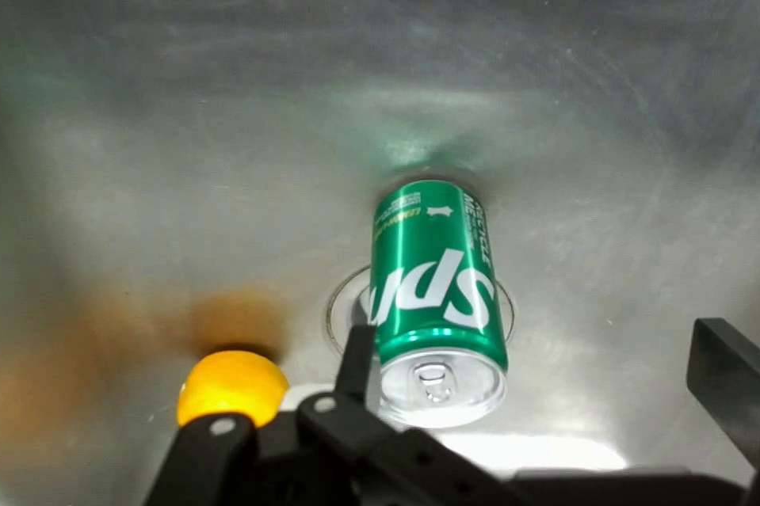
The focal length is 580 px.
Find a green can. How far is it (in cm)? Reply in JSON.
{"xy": [432, 302], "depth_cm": 22.2}
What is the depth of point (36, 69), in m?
0.225
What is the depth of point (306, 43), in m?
0.230
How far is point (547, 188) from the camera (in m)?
0.285
